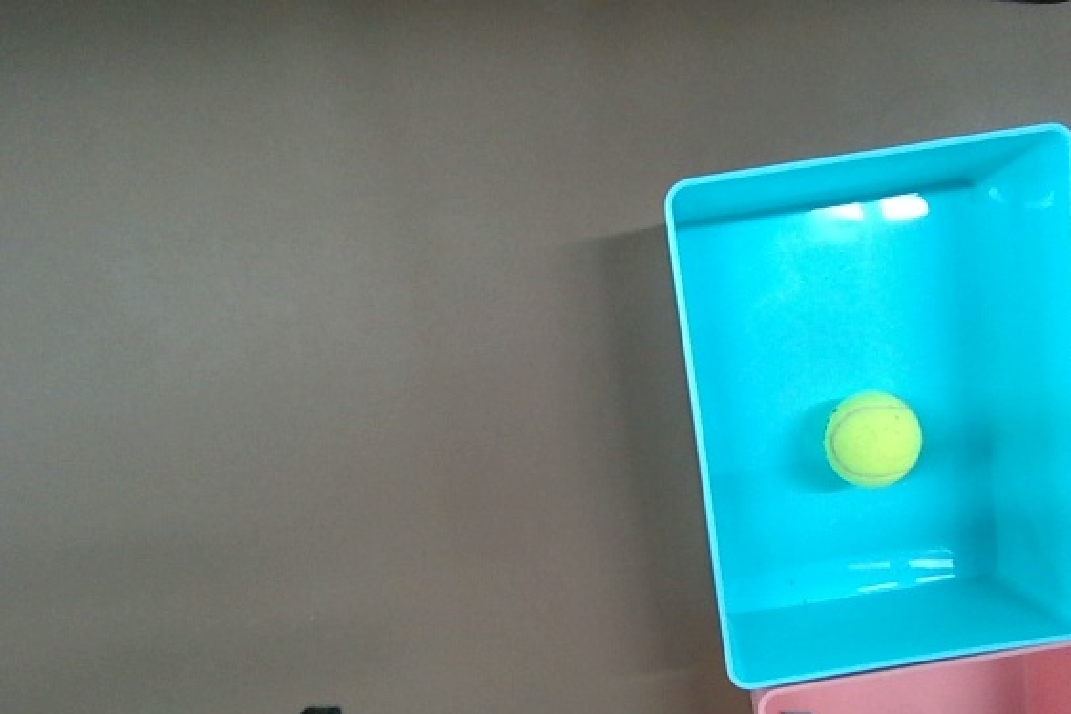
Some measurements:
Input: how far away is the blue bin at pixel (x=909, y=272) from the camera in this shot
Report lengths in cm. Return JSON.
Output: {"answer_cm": 53}
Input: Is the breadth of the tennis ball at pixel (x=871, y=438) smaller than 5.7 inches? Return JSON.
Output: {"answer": true}
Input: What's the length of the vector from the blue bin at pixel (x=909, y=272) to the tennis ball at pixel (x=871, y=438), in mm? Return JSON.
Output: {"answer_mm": 136}
